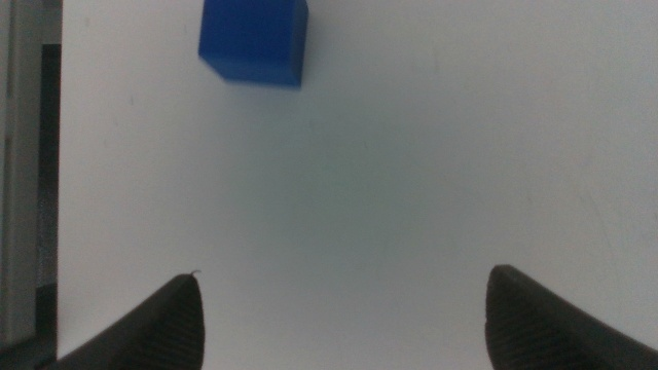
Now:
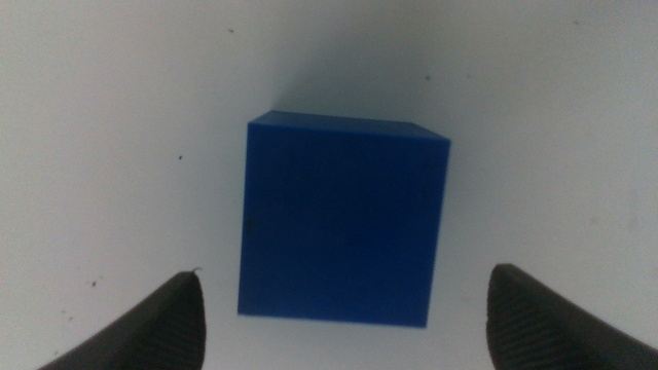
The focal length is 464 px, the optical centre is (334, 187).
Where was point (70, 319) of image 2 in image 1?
[122, 137]
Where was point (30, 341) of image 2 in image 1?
[97, 151]
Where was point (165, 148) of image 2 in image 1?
[186, 37]
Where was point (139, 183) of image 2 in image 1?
[171, 56]
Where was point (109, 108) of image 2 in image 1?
[160, 15]
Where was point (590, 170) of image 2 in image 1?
[425, 50]
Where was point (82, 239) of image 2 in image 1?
[136, 88]
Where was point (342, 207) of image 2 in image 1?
[260, 23]
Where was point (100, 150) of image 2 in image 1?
[153, 37]
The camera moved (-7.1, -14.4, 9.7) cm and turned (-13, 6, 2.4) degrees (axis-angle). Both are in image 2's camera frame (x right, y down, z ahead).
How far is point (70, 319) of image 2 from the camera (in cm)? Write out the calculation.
Match in image 1: (122, 137)
Lens distortion: small
With the camera's turn undone = (122, 137) rotated by (13, -6, -2.4) degrees = (42, 31)
Disparity in y = 31 - 319 = -288 px
Pixels from centre = 31 - 187 = -156 px
Depth = (focal length * move down - pixels from centre * move ahead) / disparity = (464 * (-14.4) - (-156) * 9.7) / (-288) = (-6681.6 - (-1513.2)) / (-288) = -5168.4 / (-288) = 17.9 cm
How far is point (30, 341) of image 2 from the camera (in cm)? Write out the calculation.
Match in image 1: (97, 151)
Lens distortion: small
With the camera's turn undone = (97, 151) rotated by (13, -6, -2.4) degrees = (16, 48)
Disparity in y = 48 - 341 = -293 px
Pixels from centre = 48 - 187 = -139 px
Depth = (focal length * move down - pixels from centre * move ahead) / disparity = (464 * (-14.4) - (-139) * 9.7) / (-293) = (-6681.6 - (-1348.3)) / (-293) = -5333.3 / (-293) = 18.2 cm
